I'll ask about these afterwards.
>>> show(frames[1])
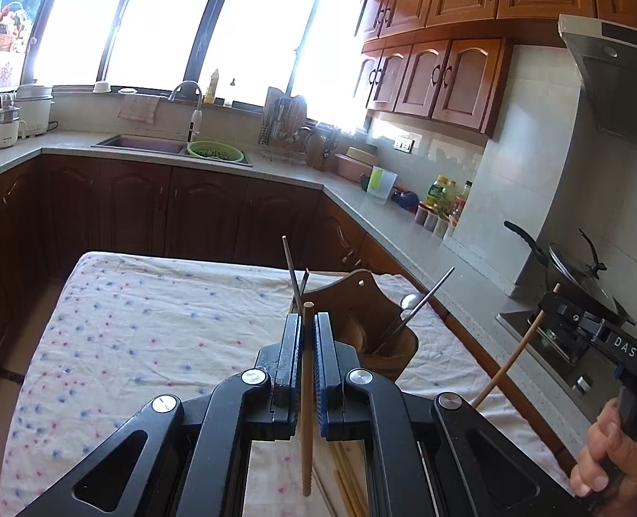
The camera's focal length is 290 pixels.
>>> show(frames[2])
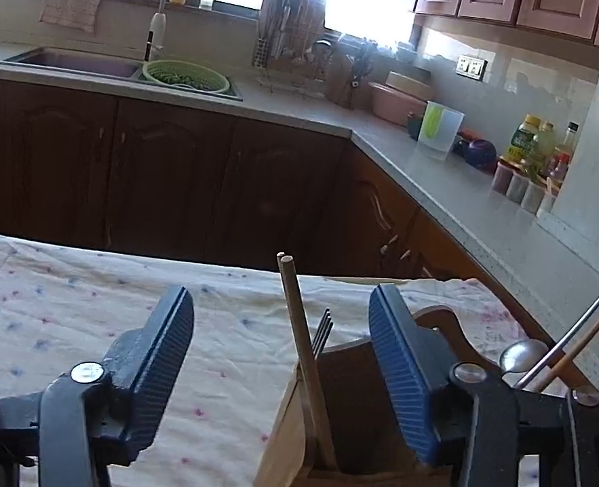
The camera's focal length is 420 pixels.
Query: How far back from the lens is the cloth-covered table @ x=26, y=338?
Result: 323 mm
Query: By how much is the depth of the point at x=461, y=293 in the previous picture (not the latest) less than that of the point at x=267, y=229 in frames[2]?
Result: 688 mm
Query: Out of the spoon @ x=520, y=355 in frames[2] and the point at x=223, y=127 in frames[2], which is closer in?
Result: the spoon @ x=520, y=355 in frames[2]
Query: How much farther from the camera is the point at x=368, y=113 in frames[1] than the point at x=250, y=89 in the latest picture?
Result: 587 mm
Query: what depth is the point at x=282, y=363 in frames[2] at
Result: 413 mm
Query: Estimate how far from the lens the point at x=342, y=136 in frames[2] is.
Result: 1269 mm
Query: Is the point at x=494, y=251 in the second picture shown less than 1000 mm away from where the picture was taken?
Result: yes
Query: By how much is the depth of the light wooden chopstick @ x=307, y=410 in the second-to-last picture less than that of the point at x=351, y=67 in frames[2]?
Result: 1416 mm
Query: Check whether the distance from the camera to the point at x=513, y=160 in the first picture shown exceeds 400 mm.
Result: yes
